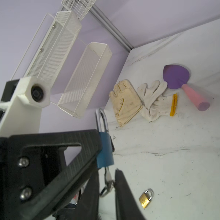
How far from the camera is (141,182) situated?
373 mm

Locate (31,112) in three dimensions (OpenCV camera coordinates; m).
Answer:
(-0.097, 0.003, 0.150)

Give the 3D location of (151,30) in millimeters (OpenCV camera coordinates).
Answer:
(196, -356, 588)

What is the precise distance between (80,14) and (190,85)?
44.4 centimetres

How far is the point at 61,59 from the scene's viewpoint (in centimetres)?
46.8

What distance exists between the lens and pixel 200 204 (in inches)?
10.35

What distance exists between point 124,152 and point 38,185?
0.396 metres

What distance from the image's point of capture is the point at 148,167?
14.73 inches

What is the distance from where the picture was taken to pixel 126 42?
0.733 m

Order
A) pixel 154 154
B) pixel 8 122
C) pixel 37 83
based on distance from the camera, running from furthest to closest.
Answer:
pixel 154 154 → pixel 37 83 → pixel 8 122

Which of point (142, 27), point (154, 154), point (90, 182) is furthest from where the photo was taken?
point (142, 27)

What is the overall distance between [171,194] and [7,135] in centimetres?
35.3

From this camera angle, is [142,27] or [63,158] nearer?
[63,158]

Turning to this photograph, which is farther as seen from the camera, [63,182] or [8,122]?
[8,122]

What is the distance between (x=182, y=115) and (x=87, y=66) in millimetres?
470

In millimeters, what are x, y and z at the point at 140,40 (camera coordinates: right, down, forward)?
(167, -359, 681)

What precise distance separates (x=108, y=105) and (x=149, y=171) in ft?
1.267

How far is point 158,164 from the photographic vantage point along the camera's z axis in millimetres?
357

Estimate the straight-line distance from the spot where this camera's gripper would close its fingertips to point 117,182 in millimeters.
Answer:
19

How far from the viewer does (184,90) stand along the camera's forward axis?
0.366m

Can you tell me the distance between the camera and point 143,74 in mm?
558

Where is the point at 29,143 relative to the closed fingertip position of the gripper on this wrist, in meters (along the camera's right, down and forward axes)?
(-0.060, -0.023, 0.002)

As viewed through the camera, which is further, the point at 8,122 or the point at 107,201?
the point at 107,201

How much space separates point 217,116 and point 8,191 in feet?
1.275

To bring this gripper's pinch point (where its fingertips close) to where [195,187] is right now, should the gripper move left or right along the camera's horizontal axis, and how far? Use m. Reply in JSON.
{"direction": "right", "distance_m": 0.189}

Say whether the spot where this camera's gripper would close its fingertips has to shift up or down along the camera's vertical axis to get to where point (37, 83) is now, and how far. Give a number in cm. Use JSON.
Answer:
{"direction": "up", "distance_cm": 7.8}

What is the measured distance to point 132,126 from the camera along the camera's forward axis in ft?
1.597
